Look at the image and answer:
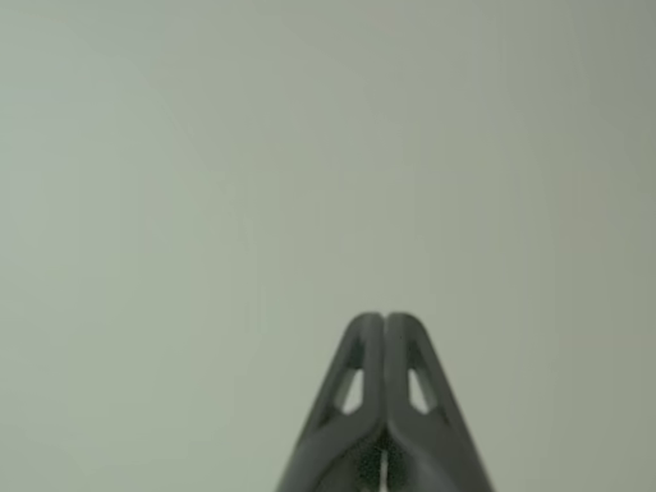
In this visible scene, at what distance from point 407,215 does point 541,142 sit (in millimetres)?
156

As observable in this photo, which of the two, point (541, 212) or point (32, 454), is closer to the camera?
point (541, 212)

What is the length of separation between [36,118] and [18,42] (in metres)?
0.07

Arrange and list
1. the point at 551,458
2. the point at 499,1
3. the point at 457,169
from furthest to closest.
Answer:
1. the point at 551,458
2. the point at 457,169
3. the point at 499,1

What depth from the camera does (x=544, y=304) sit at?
69.0cm

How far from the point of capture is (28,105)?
0.66 metres

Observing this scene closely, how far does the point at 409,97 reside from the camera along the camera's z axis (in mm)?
624

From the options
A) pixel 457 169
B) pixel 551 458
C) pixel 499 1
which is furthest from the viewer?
pixel 551 458

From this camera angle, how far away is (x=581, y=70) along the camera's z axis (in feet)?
1.97

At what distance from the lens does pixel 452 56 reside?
60.7 cm

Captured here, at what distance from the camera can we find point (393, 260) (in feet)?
2.25

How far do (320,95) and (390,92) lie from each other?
69mm

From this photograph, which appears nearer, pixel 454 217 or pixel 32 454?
pixel 454 217

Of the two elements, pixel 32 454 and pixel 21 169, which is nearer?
pixel 21 169

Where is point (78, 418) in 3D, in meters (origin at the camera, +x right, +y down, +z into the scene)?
(-0.310, 0.216, 0.792)

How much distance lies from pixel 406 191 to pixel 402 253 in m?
0.07

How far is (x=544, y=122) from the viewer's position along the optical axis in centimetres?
62.1

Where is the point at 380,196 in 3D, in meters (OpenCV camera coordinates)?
(0.055, -0.052, 0.660)

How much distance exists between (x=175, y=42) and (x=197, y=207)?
16.2 centimetres

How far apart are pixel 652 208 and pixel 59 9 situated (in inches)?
24.51

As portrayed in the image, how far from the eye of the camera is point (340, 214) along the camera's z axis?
26.41 inches

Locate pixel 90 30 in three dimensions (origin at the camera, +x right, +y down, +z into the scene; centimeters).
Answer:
(-22.3, -20.2, 62.7)

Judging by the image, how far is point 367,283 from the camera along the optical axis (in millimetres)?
696
